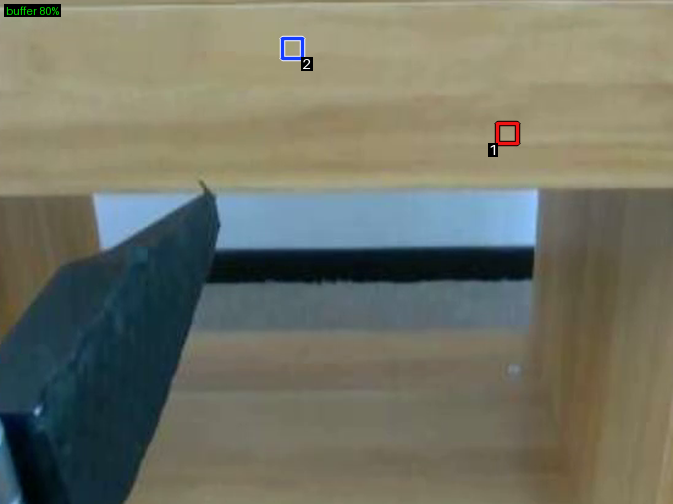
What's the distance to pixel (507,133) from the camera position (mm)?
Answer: From the viewpoint of this photo, pixel (507,133) is 273 mm away.
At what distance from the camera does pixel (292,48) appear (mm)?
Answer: In camera coordinates, pixel (292,48) has a depth of 266 mm.
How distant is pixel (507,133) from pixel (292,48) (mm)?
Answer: The actual distance between pixel (292,48) and pixel (507,133) is close to 104 mm.
